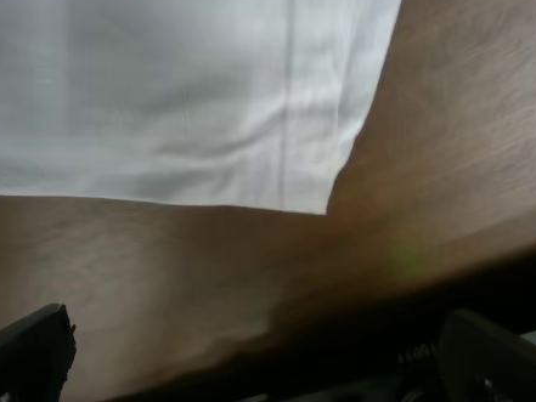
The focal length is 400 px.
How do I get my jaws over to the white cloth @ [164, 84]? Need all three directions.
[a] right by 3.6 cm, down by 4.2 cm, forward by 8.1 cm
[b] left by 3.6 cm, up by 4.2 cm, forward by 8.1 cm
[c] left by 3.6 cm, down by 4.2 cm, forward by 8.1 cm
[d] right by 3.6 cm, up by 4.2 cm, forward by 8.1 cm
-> b
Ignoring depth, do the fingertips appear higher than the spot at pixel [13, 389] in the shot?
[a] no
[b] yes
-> b
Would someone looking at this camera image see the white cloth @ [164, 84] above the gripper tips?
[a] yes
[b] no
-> a
